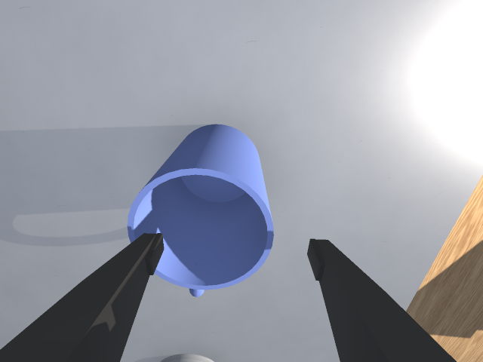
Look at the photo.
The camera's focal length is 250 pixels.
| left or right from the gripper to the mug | Left |
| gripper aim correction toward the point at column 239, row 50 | Right: 0 centimetres / up: 8 centimetres |
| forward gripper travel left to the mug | 8 centimetres |
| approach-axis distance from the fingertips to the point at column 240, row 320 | 10 centimetres |
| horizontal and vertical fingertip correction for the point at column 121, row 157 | Left: 10 centimetres / up: 0 centimetres |
